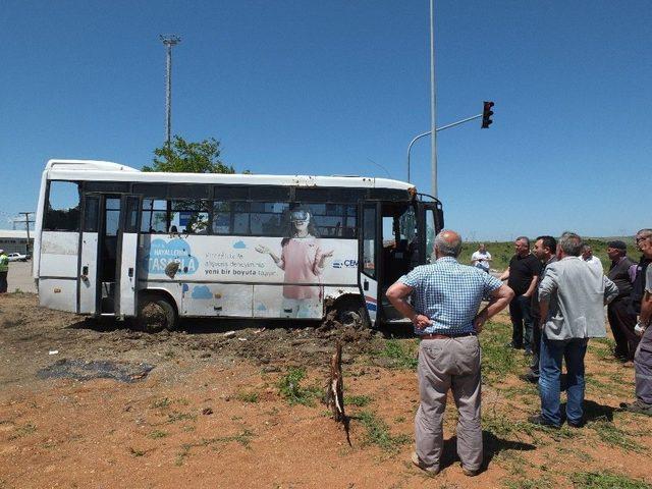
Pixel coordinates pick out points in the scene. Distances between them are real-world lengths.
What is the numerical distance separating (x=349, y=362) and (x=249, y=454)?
10.6 feet

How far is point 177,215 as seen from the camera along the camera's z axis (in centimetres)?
901

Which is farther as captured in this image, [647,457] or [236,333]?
[236,333]

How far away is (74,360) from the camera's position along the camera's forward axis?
739cm

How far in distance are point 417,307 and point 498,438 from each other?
1788 millimetres

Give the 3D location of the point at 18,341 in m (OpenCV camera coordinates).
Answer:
(-6.09, 1.93, 8.67)

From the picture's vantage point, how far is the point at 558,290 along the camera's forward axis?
4.34m

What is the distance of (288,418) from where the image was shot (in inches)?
188

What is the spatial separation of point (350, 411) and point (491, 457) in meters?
1.62

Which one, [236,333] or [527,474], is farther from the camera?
[236,333]

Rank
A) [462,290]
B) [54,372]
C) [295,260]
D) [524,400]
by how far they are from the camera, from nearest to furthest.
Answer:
[462,290] < [524,400] < [54,372] < [295,260]

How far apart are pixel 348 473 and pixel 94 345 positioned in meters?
6.44

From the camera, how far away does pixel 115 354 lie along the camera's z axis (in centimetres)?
768

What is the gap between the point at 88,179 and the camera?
9086 mm

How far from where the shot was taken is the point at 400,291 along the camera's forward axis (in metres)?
3.49

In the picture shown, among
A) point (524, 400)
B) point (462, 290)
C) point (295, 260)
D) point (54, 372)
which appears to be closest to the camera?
point (462, 290)

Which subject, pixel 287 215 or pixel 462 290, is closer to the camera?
pixel 462 290

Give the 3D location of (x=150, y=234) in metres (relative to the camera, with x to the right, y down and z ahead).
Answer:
(-3.60, -0.20, 8.95)

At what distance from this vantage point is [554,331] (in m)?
4.34

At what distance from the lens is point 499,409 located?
5020 millimetres

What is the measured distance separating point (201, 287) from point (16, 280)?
21.6 m

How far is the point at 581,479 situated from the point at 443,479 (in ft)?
3.65

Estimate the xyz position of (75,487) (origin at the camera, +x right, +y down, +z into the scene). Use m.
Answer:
(-2.02, 1.97, 3.54)
